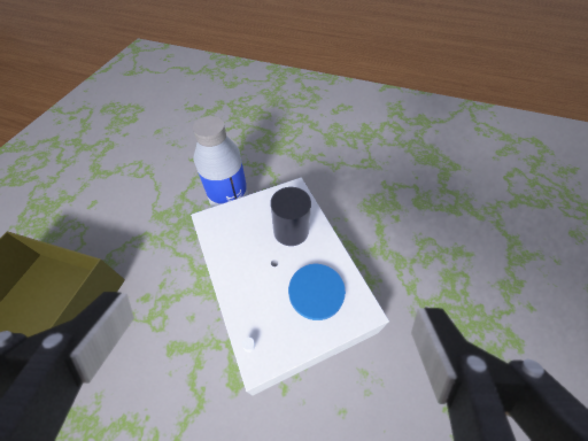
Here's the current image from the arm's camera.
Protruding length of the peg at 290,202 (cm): 5.0
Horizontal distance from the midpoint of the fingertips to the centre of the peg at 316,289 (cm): 7.6
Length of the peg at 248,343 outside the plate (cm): 1.1
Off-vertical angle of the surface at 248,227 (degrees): 90
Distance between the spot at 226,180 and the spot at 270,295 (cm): 13.1
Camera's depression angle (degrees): 56
